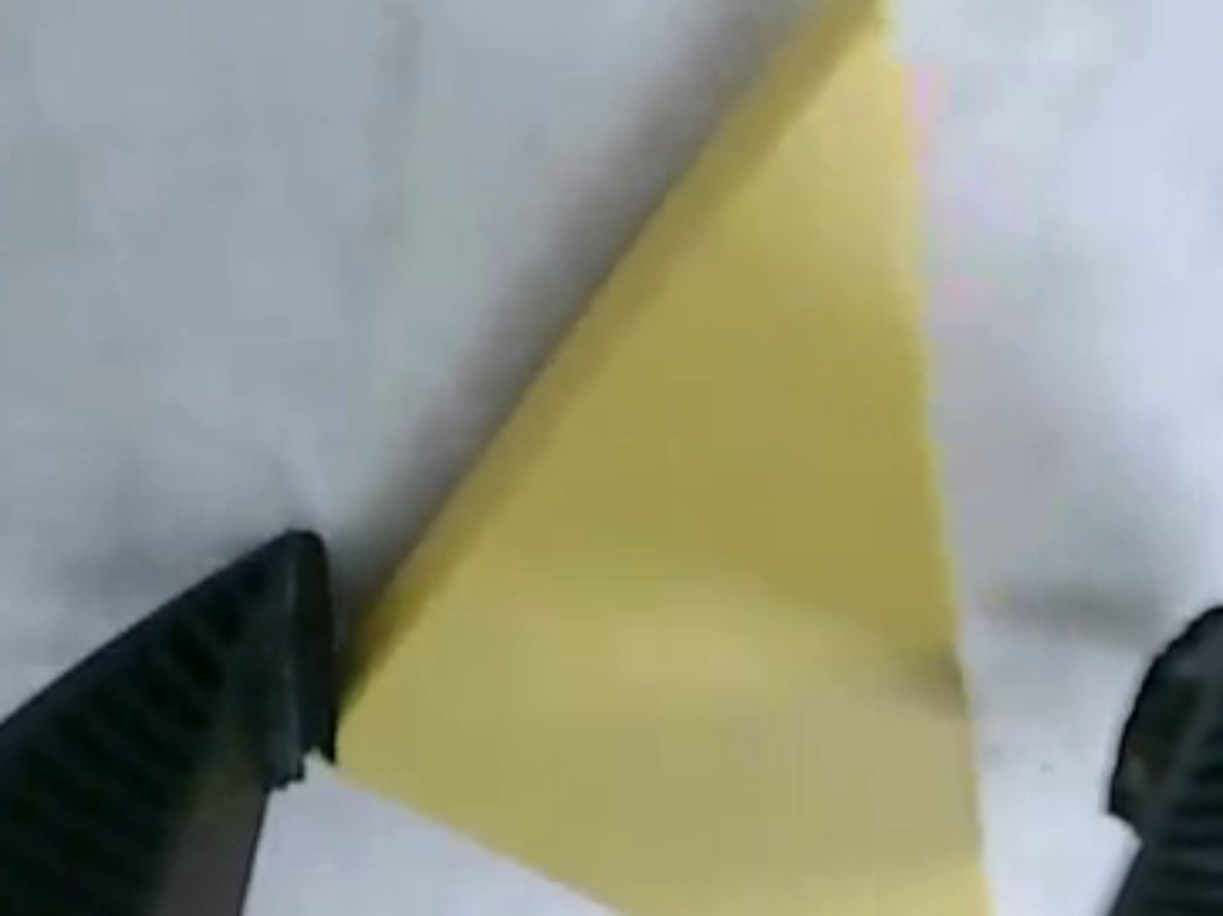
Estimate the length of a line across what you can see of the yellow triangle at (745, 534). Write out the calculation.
True size ≈ 4.0 cm
Edges: (398, 569), (943, 515)
Size in pixels = √((943 − 398)² + (569 − 515)²) = 548 px
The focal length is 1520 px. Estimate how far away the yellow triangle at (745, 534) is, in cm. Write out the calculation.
Depth = focal length × true size ÷ size in pixels = 1520 × 4.0 ÷ 548 = 11.1 cm
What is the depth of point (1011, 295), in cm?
10.4
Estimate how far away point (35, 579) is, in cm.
11.9
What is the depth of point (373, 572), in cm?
11.6
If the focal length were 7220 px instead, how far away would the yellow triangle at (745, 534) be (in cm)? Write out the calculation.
Depth = focal length × true size ÷ size in pixels = 7220 × 4.0 ÷ 548 = 52.7 cm
